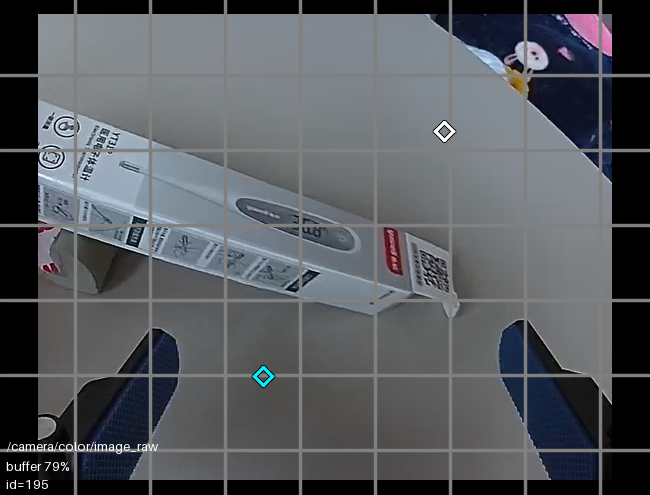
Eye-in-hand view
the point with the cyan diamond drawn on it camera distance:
16cm
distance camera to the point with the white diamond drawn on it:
26cm
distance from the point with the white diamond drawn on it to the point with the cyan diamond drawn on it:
18cm
